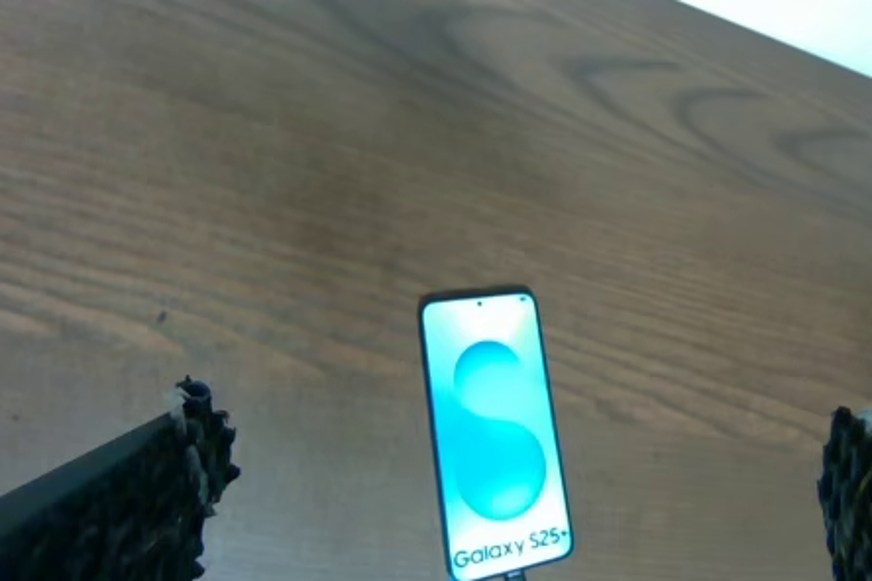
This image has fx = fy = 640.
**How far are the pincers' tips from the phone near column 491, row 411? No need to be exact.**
29 cm

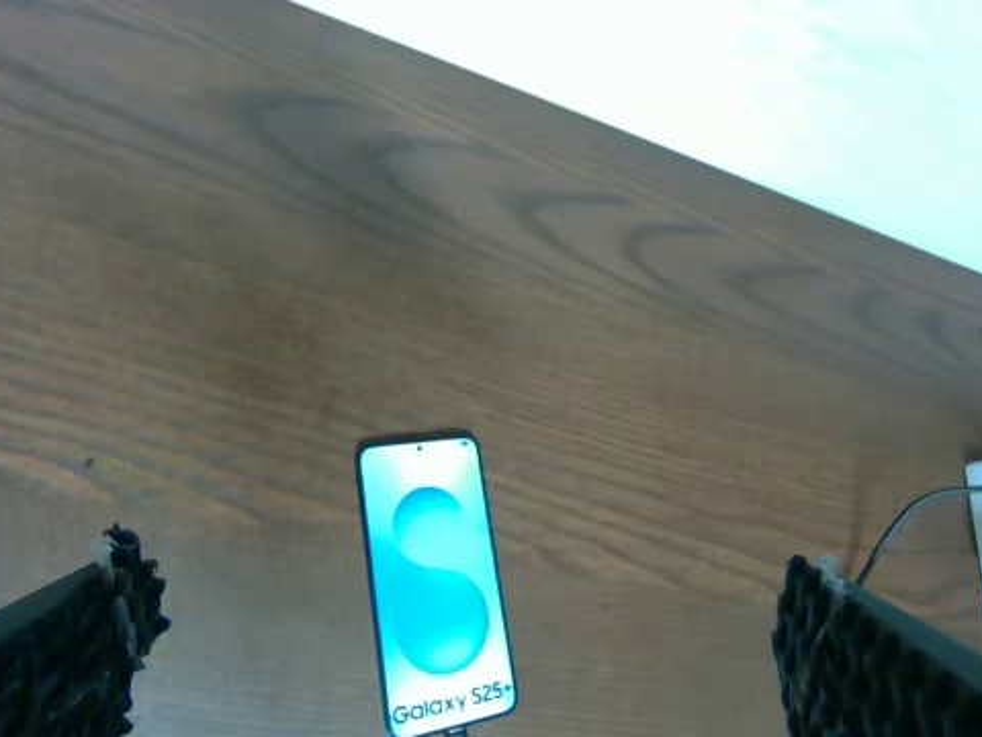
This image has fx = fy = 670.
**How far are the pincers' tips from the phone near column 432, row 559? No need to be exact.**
29 cm

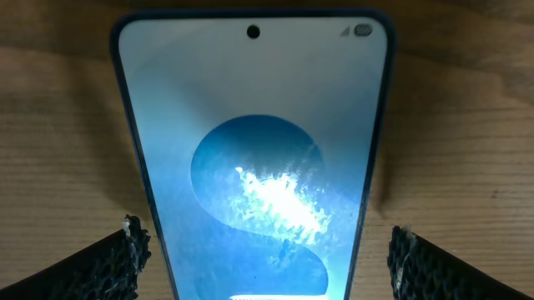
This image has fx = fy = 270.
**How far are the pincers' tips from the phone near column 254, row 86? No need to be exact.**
6 cm

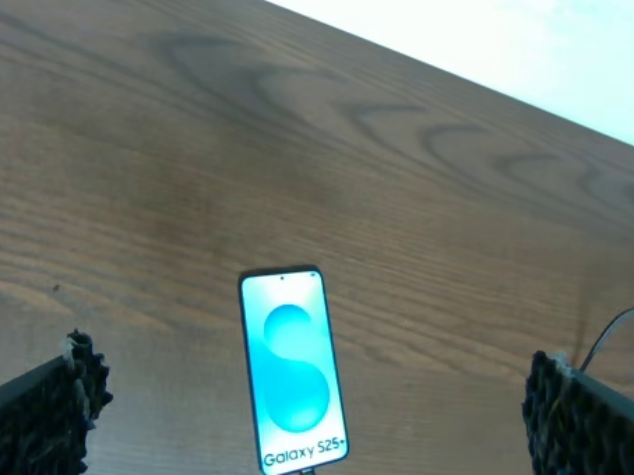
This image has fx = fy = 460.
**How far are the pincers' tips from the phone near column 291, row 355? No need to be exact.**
29 cm

